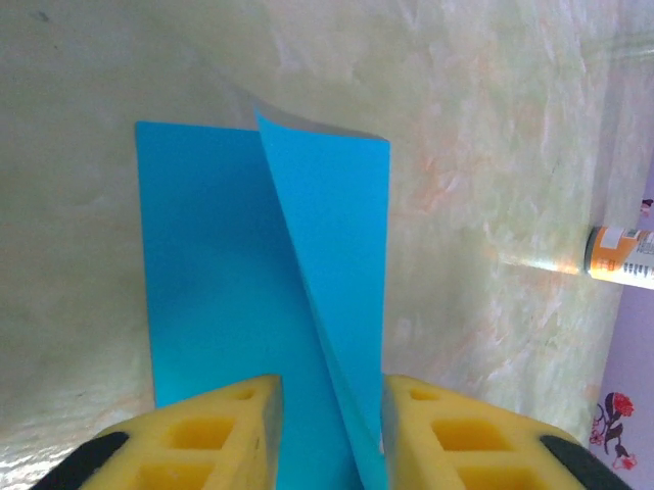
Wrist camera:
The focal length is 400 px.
Can you tell how far the spot at (514,401) is from the camera?
(A) 18.2 centimeters
(B) 31.6 centimeters
(B)
Answer this for the image: the spot at (209,379) closer to the camera than the orange bottle at (617,252)?
(A) No
(B) Yes
(B)
What depth does the camera see the spot at (9,386) at?
(A) 8.8 centimeters
(B) 2.0 centimeters
(C) 4.2 centimeters
(D) 18.2 centimeters
(A)
Next: the spot at (467,449) or the blue paper at (216,285), which is closer to the camera?
(A) the spot at (467,449)
(B) the blue paper at (216,285)
(A)
camera-to-spot at (431,377) minus camera-to-spot at (266,446)?
(A) 4.1 centimeters
(B) 26.4 centimeters
(C) 7.7 centimeters
(D) 14.2 centimeters
(D)
What's the camera depth reading for the spot at (592,95)?
(A) 33.2 centimeters
(B) 63.1 centimeters
(A)
